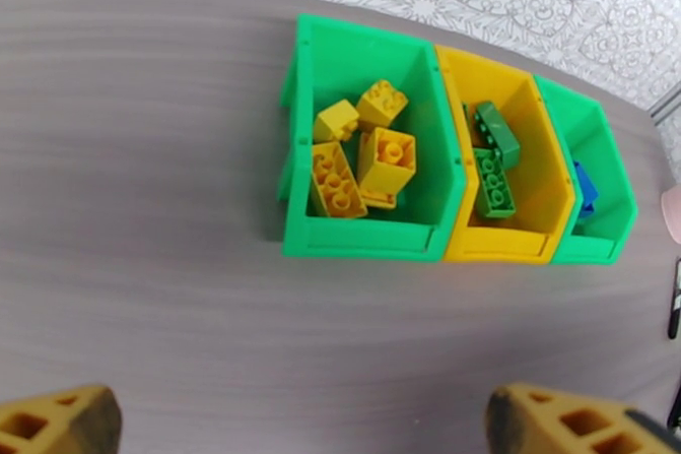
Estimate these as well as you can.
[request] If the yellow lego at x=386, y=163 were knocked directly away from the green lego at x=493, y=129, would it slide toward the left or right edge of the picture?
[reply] left
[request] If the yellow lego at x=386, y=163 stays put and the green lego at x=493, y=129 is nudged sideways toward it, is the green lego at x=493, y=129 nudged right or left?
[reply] left
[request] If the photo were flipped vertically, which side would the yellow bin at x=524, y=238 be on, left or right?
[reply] right
